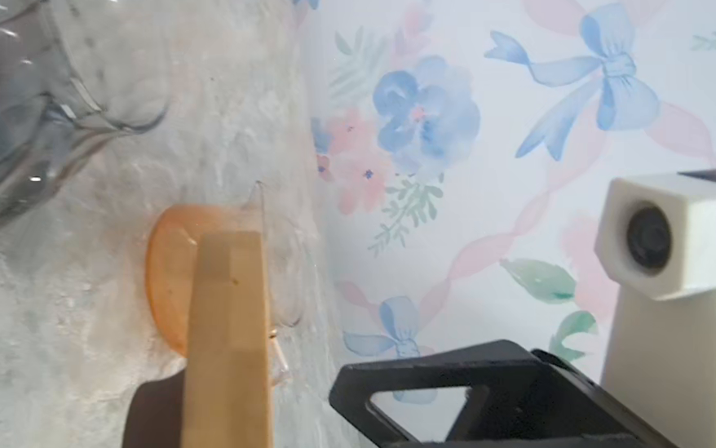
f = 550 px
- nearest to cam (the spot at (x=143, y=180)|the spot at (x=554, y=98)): spot at (x=143, y=180)
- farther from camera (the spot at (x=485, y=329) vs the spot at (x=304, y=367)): spot at (x=485, y=329)
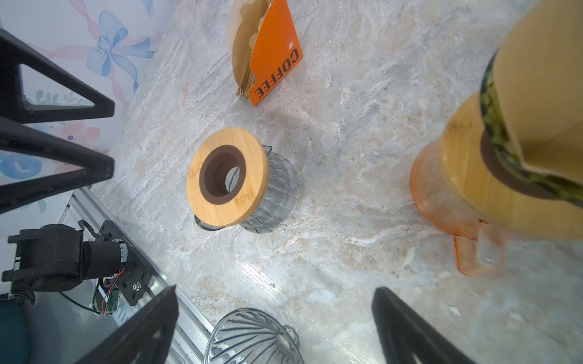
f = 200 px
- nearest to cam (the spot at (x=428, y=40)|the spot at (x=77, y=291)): spot at (x=428, y=40)
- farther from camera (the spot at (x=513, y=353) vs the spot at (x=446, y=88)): spot at (x=446, y=88)
